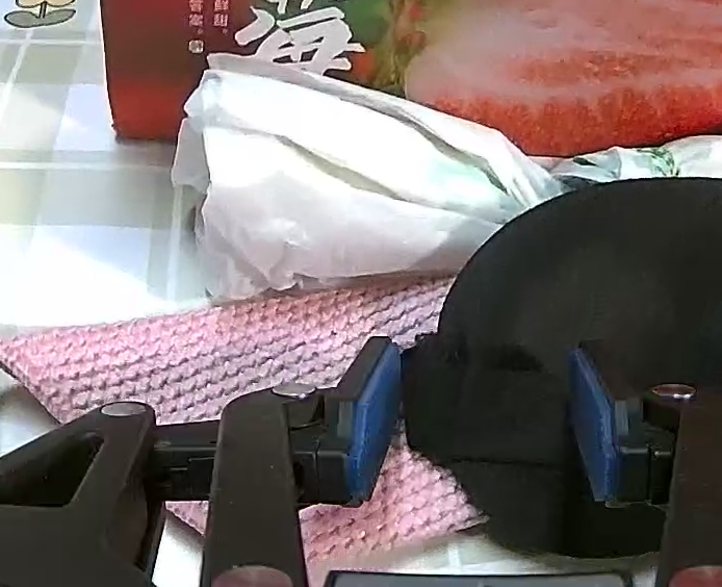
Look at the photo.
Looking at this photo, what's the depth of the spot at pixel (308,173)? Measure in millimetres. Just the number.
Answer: 172
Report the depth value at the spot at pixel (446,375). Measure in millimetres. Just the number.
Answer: 174
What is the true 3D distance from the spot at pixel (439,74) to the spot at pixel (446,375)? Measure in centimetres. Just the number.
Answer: 10
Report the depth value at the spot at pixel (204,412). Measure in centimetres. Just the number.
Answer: 18
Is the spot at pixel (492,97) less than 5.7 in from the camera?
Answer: No
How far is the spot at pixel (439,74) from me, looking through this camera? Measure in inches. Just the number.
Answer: 9
